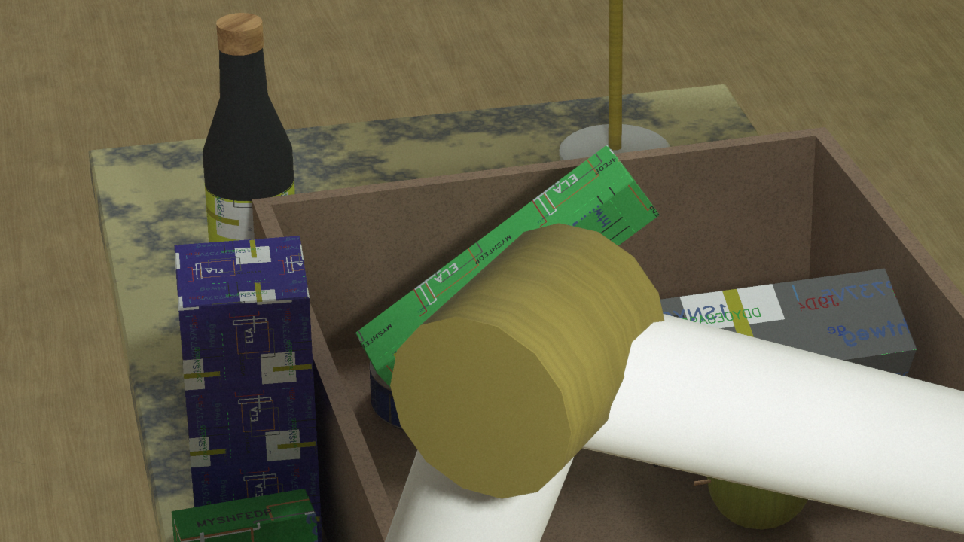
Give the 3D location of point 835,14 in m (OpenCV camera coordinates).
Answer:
(0.535, -0.388, 4.249)

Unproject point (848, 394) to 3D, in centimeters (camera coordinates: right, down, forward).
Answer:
(14.9, 5.1, 114.4)

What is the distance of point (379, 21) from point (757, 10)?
57.5 cm

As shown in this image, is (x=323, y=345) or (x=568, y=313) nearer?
(x=568, y=313)

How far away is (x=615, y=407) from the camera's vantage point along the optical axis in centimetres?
108.9

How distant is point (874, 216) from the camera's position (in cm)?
182.8

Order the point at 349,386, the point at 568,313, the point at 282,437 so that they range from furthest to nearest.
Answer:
the point at 349,386
the point at 282,437
the point at 568,313

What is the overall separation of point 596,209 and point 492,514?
2.148 feet

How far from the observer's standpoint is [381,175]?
2144mm

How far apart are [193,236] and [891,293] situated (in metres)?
0.560

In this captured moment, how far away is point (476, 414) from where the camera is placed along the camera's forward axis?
1.071 metres

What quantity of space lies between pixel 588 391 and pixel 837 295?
71.5 cm

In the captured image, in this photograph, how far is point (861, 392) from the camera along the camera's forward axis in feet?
3.772

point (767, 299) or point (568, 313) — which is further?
point (767, 299)

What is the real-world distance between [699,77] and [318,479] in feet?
8.154

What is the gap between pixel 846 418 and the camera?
1140mm

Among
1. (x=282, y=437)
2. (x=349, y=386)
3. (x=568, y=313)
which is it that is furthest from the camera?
(x=349, y=386)

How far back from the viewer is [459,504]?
1.113 meters

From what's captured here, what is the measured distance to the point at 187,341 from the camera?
158.7cm

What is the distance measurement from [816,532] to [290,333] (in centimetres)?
35.5

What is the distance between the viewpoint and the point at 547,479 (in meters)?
1.068

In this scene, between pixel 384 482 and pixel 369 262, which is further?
pixel 369 262

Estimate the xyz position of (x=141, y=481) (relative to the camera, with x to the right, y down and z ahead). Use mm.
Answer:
(-382, 236, 3145)
